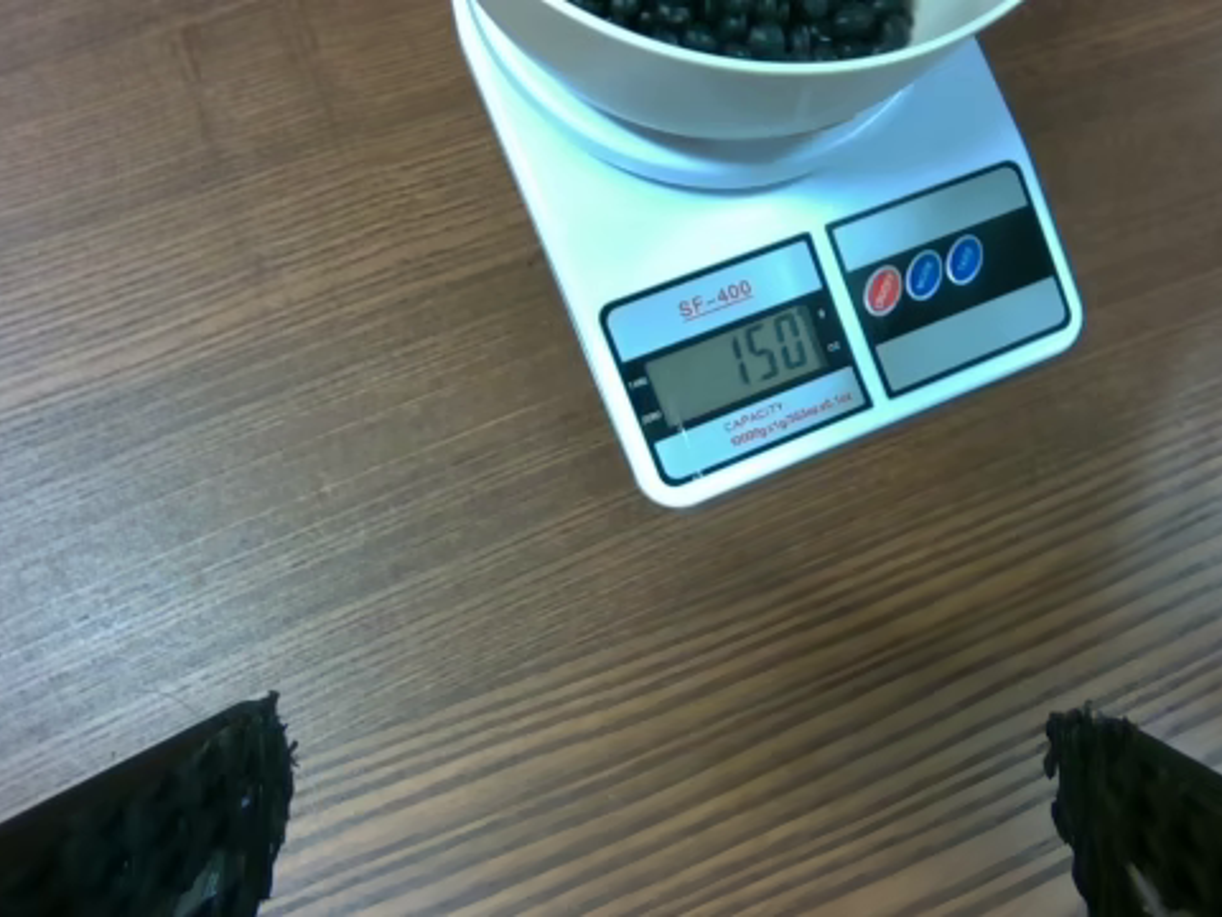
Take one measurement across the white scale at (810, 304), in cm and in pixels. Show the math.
Real span ≈ 14.9 cm
Edges: (551, 262), (993, 86)
Span in pixels = √((993 − 551)² + (262 − 86)²) = 476 px
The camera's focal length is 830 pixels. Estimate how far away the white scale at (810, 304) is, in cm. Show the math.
Depth = focal length × real span ÷ span in pixels = 830 × 14.9 ÷ 476 = 26.0 cm
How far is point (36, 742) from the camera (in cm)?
22.1
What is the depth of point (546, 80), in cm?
22.0
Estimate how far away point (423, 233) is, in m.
0.25
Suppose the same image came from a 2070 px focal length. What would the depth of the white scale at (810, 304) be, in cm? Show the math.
Depth = focal length × real span ÷ span in pixels = 2070 × 14.9 ÷ 476 = 64.8 cm
